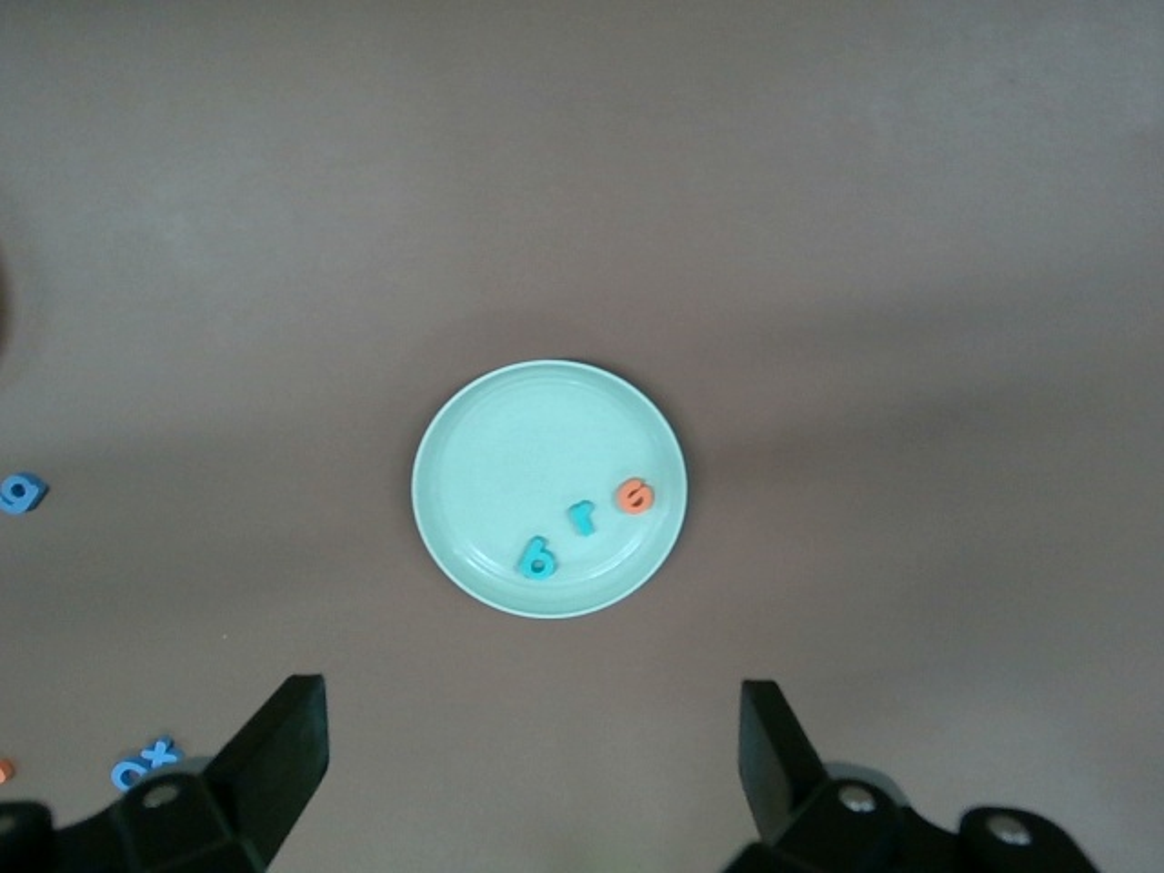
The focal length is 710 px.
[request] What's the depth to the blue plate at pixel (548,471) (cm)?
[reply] It's roughly 52.8 cm from the lens.
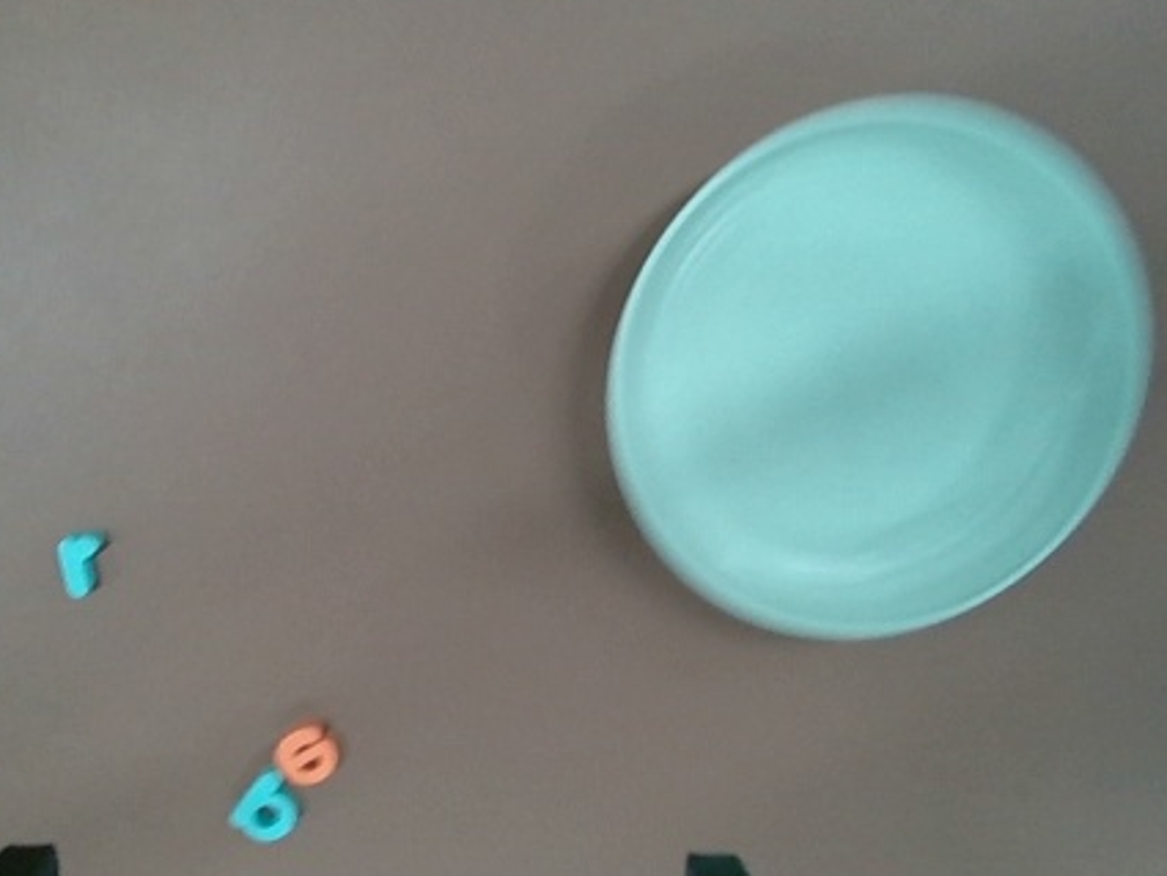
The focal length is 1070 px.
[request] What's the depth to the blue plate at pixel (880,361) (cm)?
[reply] It's roughly 41.2 cm from the lens.
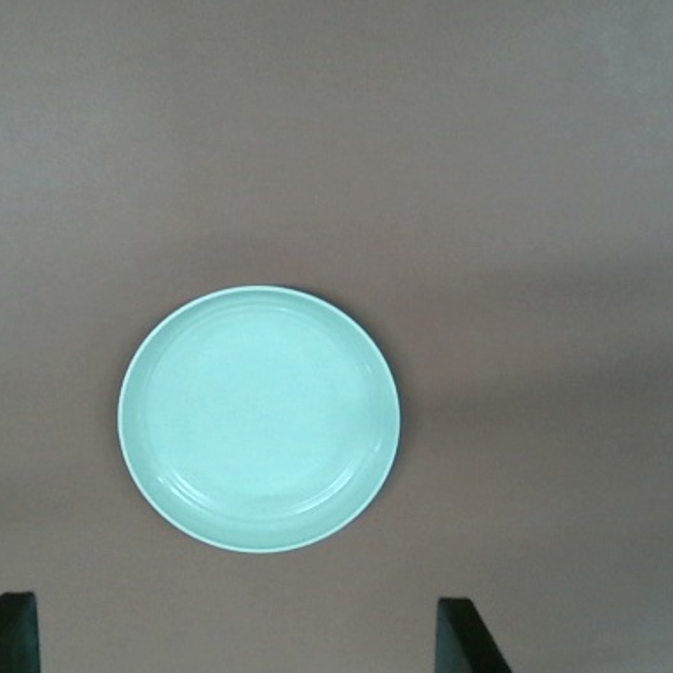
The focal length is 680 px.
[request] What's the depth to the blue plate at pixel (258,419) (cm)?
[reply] It's roughly 50.0 cm from the lens.
